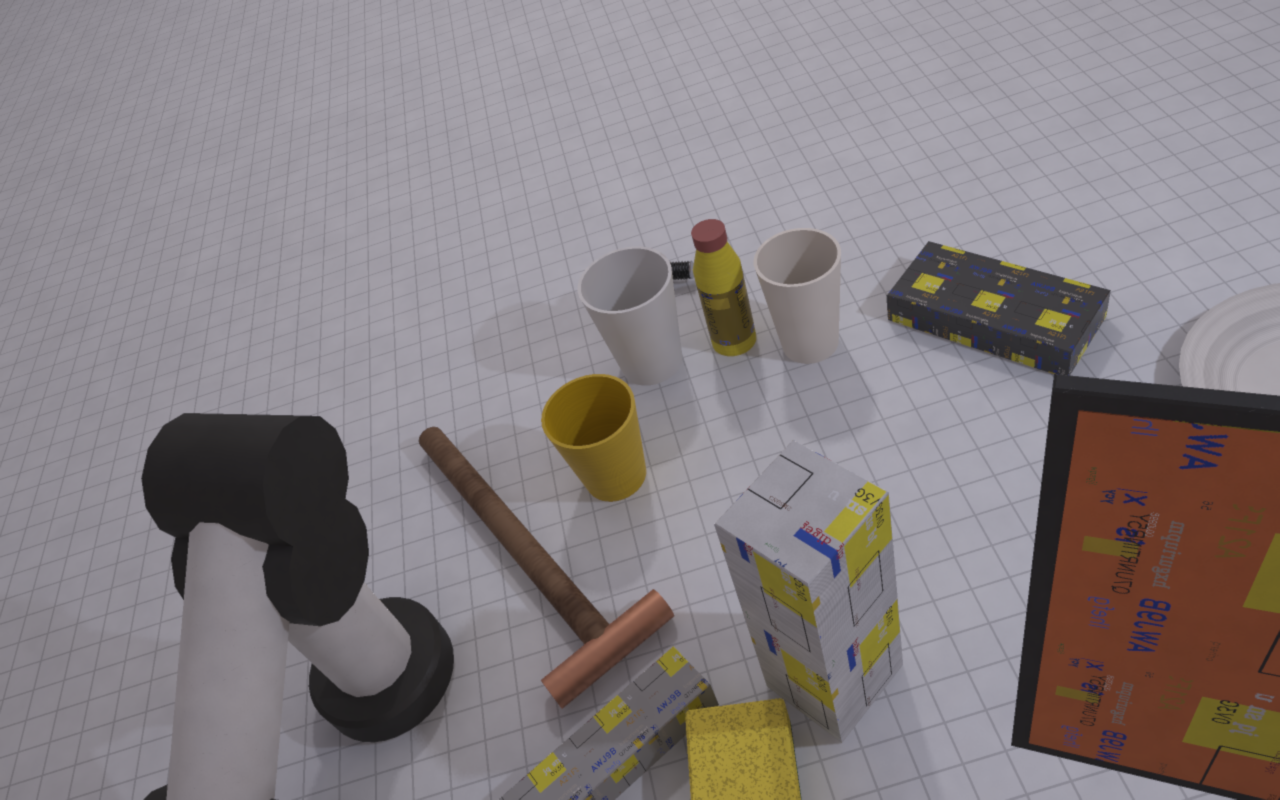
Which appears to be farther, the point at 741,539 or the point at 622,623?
the point at 622,623

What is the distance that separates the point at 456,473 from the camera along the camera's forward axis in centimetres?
88.4

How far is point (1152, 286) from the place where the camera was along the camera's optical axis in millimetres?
865

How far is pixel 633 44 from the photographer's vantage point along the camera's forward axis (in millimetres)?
1368

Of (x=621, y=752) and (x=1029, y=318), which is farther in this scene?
(x=1029, y=318)

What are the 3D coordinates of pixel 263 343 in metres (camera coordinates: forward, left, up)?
(1.121, 0.435, 0.065)

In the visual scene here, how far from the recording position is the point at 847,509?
1.755ft

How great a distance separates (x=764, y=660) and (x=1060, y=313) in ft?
1.330

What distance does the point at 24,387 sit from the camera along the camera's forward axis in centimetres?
117.7

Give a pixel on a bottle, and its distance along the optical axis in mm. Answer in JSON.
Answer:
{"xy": [722, 290], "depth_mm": 867}

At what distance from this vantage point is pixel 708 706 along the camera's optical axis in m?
0.698

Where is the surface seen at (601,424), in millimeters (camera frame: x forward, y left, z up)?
(862, 34, -22)

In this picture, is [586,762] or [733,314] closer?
[586,762]

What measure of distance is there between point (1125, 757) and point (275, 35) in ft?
5.540

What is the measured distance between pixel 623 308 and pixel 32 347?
2.657 feet

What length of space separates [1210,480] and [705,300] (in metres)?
0.584

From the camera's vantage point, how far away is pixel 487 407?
3.167 ft

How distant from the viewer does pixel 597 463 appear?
79.6 cm
